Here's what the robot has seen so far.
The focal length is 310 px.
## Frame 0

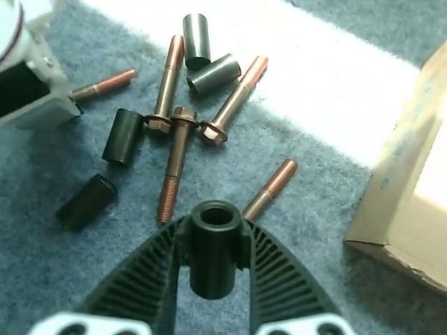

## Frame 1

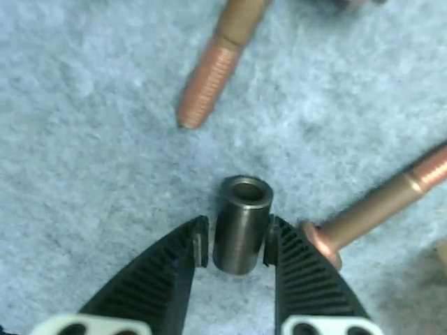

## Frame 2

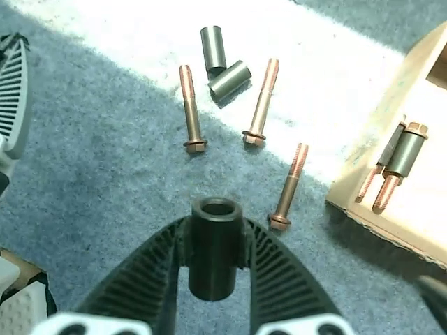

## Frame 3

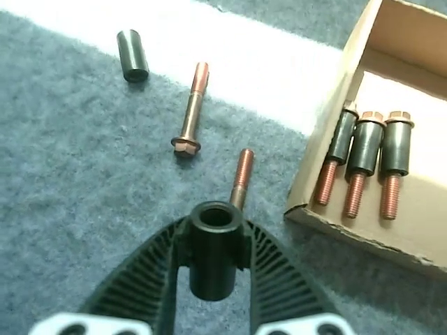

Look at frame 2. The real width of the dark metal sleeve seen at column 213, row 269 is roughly 18 millimetres.
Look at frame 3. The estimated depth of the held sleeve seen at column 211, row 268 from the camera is 118 millimetres.
